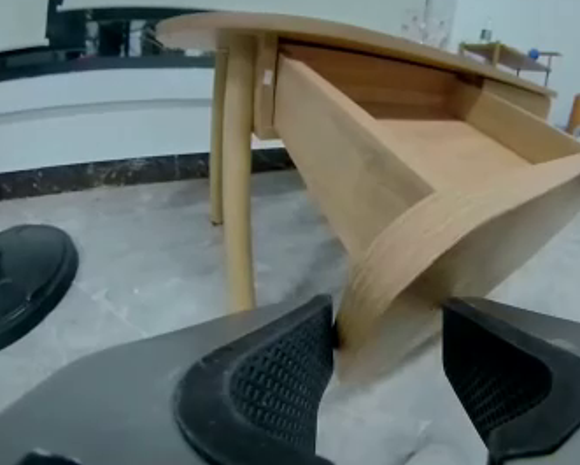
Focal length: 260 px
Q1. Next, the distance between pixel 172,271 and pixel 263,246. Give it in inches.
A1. 8.2 in

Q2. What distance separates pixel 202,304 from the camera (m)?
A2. 0.527 m

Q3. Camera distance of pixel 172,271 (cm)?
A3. 59.9 cm

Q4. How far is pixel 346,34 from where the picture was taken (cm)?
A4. 20.2 cm

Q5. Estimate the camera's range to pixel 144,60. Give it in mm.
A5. 964 mm

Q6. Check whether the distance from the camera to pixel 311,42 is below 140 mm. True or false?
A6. false

